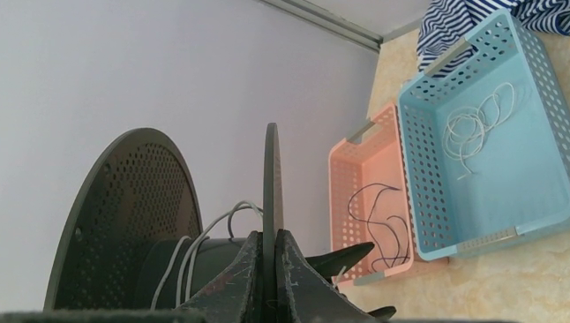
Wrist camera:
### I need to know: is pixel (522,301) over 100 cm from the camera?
no

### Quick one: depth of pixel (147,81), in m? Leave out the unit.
0.747

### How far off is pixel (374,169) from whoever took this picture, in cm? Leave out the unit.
80.2

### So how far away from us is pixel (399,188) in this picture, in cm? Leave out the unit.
71.7

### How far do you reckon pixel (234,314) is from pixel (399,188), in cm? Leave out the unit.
68.6

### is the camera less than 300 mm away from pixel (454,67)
no

